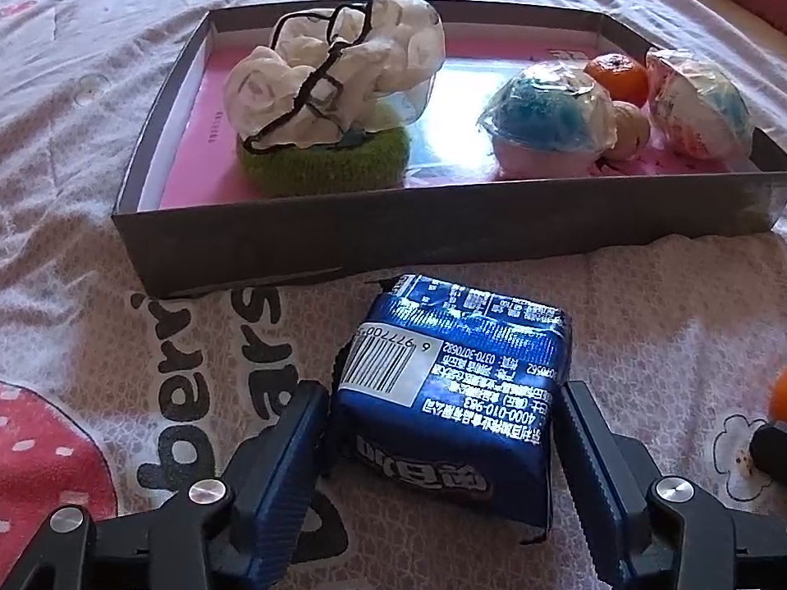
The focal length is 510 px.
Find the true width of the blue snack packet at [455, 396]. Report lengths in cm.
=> 5.0
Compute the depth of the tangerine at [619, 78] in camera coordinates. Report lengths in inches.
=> 10.3
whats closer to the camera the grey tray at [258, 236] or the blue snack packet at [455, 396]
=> blue snack packet
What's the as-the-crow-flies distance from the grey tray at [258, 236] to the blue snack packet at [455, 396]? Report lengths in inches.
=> 3.3
